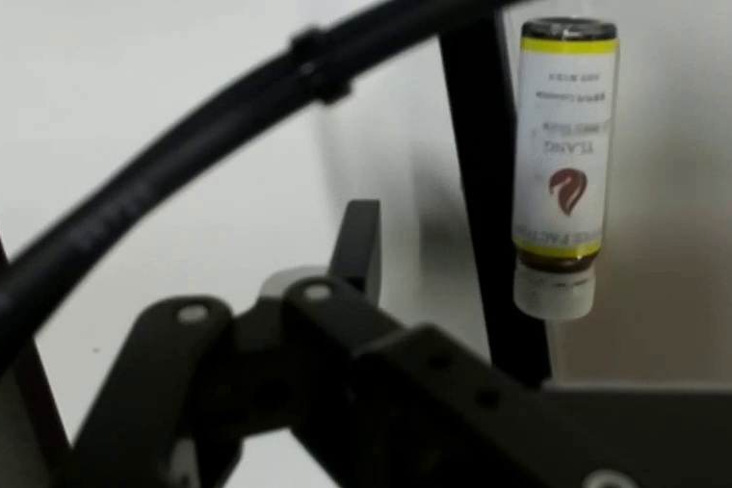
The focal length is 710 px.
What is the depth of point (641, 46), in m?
0.19
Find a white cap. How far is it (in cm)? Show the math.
Pixel: (552, 294)
Opposite edges: (513, 290), (594, 295)
Size in the image = √((594 - 513)² + (295 - 290)²) = 81 px
Physical size ≈ 2.2 cm
Distance = focal length · physical size / size in the image = 710 · 2.2 / 81 = 19.3 cm
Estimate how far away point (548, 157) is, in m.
0.18
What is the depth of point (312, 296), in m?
0.11
